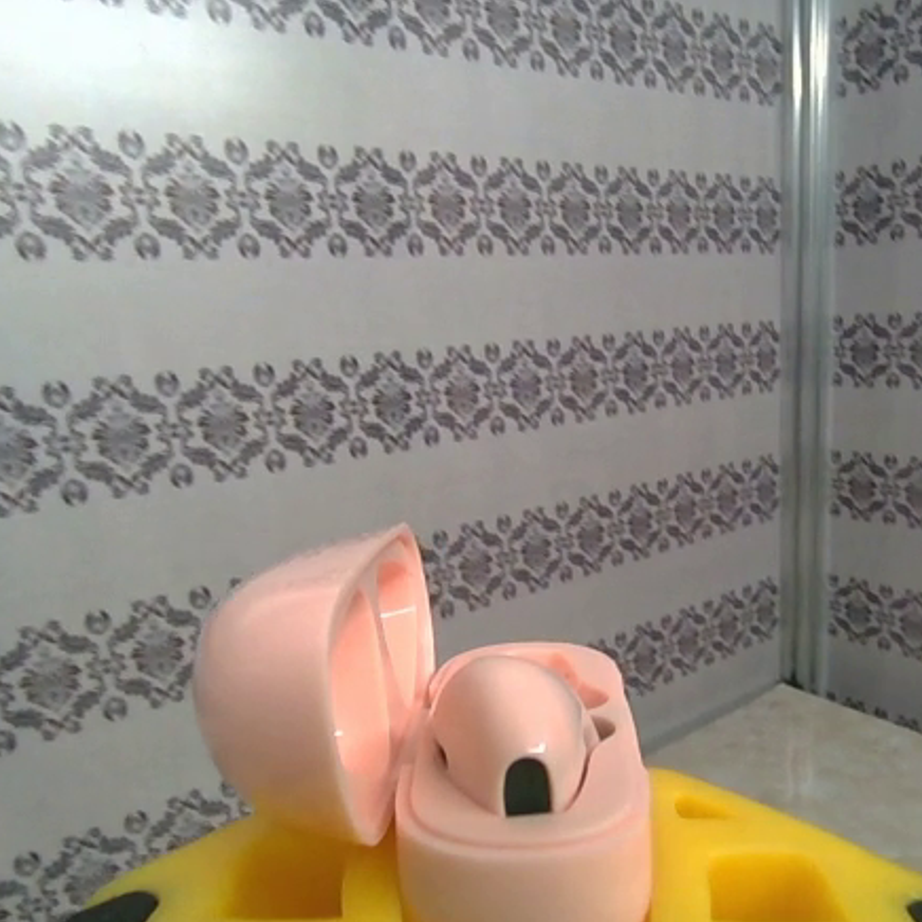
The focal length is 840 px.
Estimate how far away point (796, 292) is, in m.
0.82
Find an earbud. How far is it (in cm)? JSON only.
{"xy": [512, 730], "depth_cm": 6.3}
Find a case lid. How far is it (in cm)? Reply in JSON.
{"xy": [316, 658], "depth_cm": 6.1}
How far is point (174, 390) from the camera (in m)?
0.50
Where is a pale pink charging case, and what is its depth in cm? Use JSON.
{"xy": [335, 722], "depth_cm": 6.1}
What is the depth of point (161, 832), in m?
0.53
